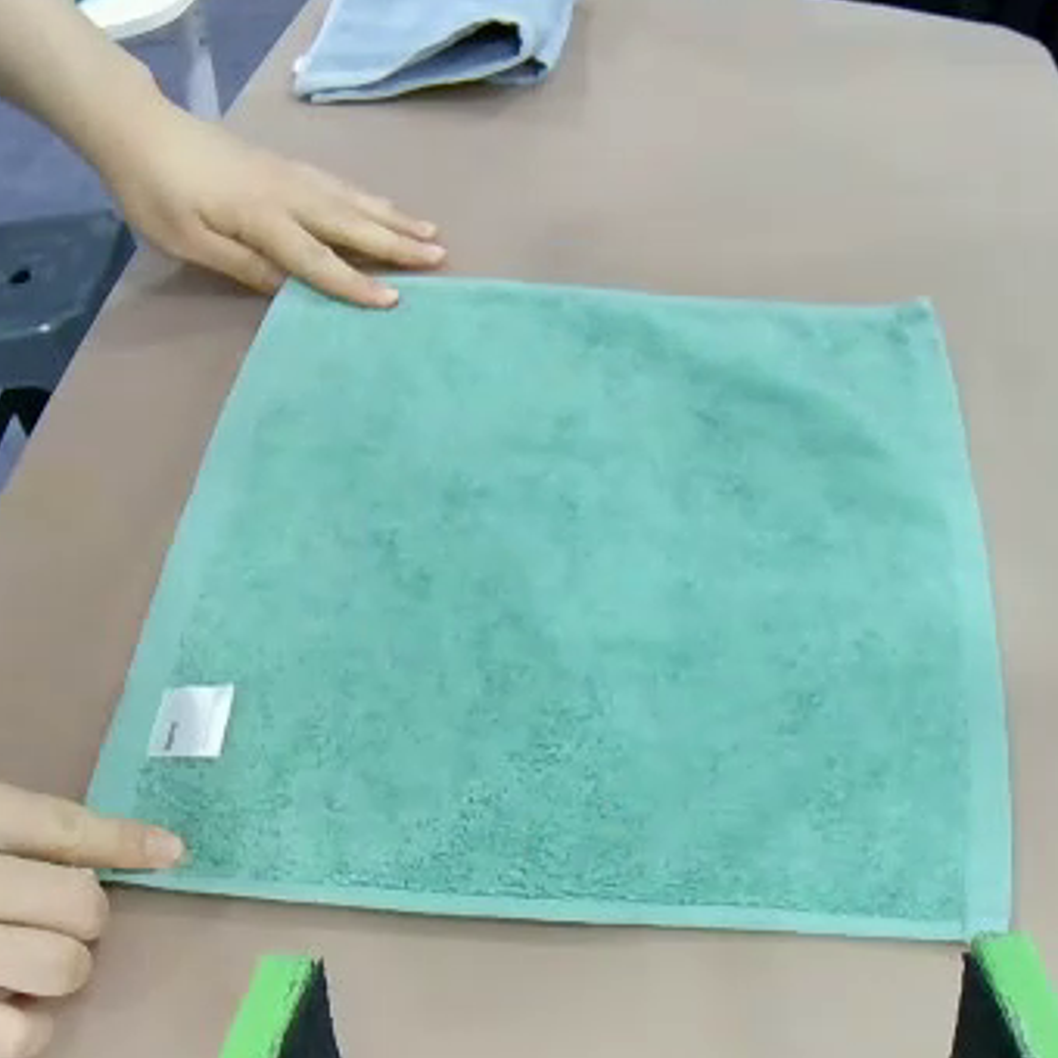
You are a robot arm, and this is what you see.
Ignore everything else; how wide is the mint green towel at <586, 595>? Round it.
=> approximately 35 cm
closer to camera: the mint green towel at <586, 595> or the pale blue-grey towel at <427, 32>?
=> the mint green towel
